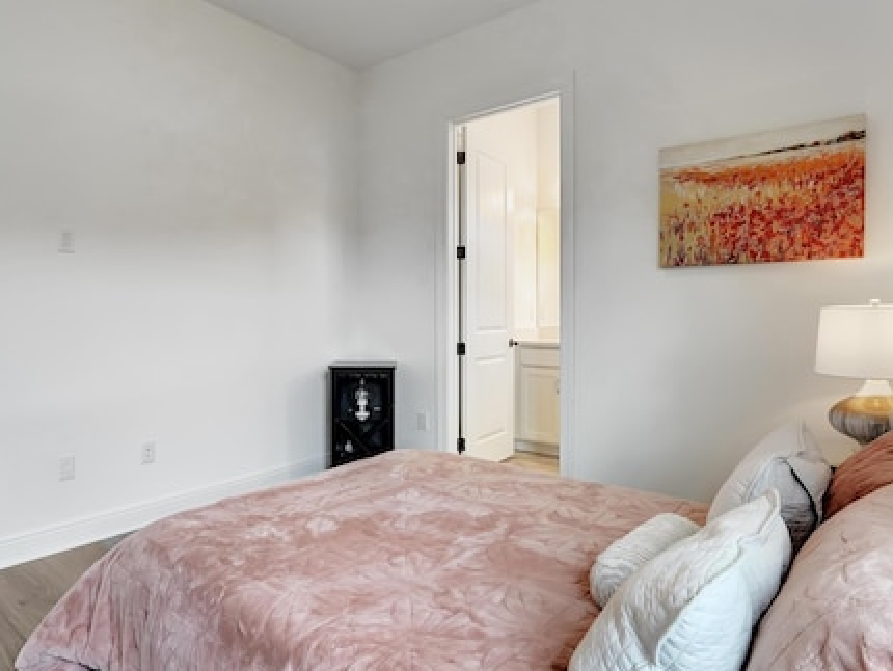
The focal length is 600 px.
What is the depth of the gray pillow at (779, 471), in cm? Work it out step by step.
Endpoints: (707, 521), (807, 429)
Physical size ~ 30.6 cm
Size in the image = sqrt((807 - 707)**2 + (521 - 429)**2) = 136 px
Distance = focal length * physical size / size in the image = 600 * 30.6 / 136 = 135.0 cm
